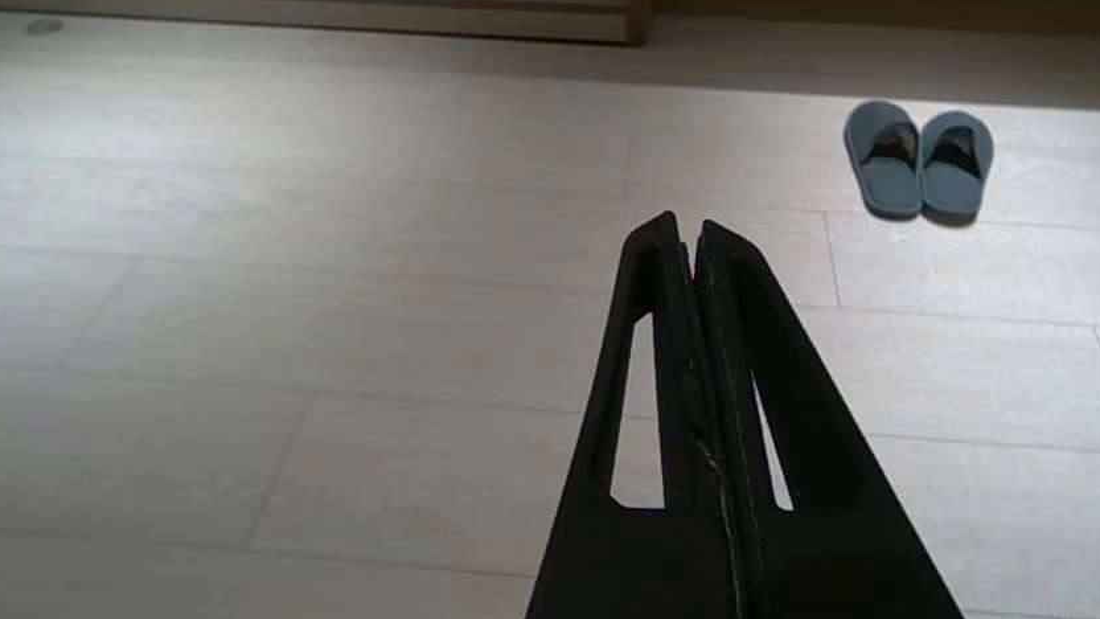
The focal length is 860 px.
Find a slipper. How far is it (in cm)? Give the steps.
Pixel: (881, 136)
Endpoints: (852, 160), (917, 159)
Apparent size = sqrt((917 - 852)^2 + (160 - 159)^2) = 65 px
Physical size ≈ 9.6 cm
Distance = focal length * physical size / apparent size = 860 * 9.6 / 65 = 127.0 cm
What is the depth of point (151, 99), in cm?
137.4
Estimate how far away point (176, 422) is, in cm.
90.7
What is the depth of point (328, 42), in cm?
152.3
